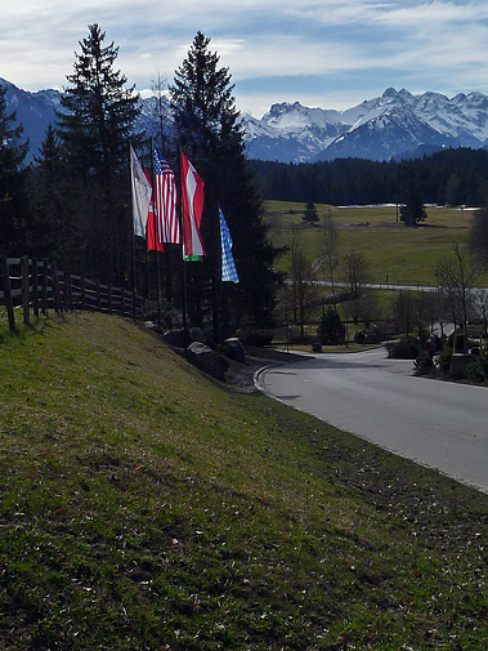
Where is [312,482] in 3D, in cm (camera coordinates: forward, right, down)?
(998, 77, 175)

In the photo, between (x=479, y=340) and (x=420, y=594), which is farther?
(x=479, y=340)

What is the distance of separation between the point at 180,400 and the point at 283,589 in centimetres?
933

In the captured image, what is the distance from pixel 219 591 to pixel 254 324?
187 ft

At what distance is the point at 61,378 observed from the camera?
11.7 m

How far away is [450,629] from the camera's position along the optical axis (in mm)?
5511

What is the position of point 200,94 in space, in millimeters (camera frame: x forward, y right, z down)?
(57046, -2937, -15408)

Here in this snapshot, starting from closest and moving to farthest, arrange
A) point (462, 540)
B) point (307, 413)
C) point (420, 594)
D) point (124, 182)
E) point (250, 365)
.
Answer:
point (420, 594)
point (462, 540)
point (307, 413)
point (250, 365)
point (124, 182)

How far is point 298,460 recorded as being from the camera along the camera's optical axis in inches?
470

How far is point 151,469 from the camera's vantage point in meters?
7.27

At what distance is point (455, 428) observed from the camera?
1608 centimetres

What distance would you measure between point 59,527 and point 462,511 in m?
5.29

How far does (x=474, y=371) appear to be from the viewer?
29.3 m

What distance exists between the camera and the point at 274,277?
195ft

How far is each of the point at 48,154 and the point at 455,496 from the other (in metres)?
57.9

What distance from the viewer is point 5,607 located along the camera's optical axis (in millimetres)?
4687

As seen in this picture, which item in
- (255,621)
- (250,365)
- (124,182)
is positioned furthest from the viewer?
(124,182)

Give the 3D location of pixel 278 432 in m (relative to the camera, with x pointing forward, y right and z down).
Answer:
(15.40, 0.61, 1.85)

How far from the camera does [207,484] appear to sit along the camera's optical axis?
24.3 ft

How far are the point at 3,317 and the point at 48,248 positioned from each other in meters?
25.2

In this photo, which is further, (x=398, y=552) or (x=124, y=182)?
(x=124, y=182)

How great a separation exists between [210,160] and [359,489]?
47843mm

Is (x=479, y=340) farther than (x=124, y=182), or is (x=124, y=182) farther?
(x=124, y=182)
